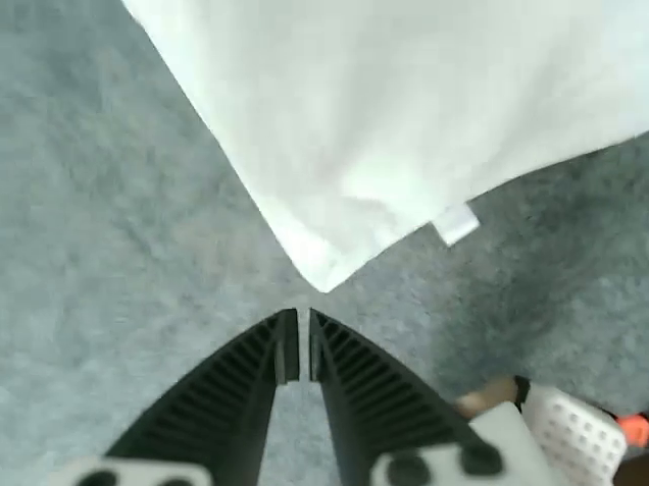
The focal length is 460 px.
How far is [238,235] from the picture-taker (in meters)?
0.19

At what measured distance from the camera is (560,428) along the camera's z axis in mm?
223

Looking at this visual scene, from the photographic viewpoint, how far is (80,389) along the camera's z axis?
223 mm

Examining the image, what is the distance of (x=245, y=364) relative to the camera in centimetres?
10.8

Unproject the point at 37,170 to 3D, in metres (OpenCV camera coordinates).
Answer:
(-0.110, -0.028, 0.177)

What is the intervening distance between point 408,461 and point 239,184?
0.13 meters

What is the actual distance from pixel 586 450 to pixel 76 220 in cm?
25.9

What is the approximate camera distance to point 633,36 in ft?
0.47

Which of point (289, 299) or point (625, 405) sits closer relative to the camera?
point (289, 299)

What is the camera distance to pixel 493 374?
22.5 cm

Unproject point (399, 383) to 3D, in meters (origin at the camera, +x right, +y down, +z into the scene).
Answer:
(0.016, 0.030, 0.099)

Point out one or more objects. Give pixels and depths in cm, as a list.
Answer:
- small label (458,223): 19.4 cm

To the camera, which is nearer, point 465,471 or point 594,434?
point 465,471

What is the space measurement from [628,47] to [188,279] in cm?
18.1

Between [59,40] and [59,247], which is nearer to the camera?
[59,40]

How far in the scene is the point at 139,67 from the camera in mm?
162

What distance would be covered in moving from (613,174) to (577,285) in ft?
0.17

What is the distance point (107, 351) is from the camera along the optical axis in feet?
0.70
